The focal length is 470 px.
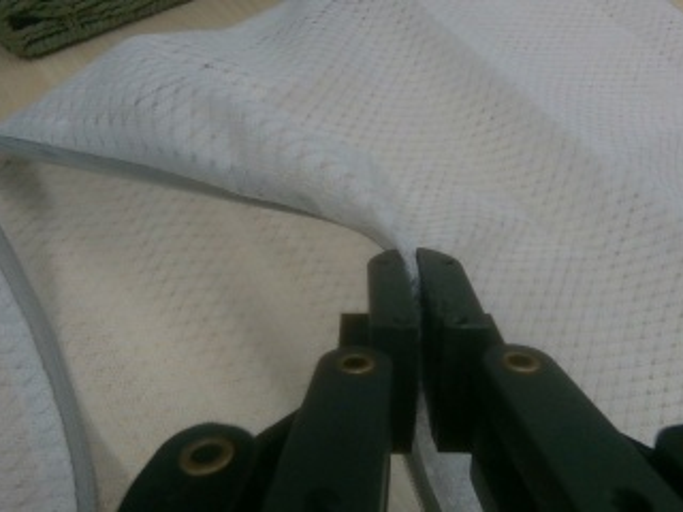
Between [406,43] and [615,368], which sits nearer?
[615,368]

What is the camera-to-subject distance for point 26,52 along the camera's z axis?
0.235 metres

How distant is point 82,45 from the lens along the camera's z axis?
248mm

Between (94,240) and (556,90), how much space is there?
232mm

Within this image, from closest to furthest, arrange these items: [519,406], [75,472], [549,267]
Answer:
[519,406] < [75,472] < [549,267]

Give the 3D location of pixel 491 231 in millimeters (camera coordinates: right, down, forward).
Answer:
(65, -11, 198)

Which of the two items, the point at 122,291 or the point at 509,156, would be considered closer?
the point at 122,291

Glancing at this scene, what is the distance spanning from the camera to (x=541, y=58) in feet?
0.837

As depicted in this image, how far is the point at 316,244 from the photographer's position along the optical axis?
0.172 m

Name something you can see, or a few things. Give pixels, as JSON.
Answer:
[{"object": "mesh bag", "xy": [579, 161]}]

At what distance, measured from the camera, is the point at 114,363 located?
0.169m

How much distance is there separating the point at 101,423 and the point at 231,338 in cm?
5.0

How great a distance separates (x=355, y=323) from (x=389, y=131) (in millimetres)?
149

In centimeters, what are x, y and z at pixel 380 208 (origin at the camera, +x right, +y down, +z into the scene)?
(1.1, -1.3, 13.0)

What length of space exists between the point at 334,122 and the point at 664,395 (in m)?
0.172

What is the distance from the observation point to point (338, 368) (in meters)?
0.069

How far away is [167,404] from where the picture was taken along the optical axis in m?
0.165

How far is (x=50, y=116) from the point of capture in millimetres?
173
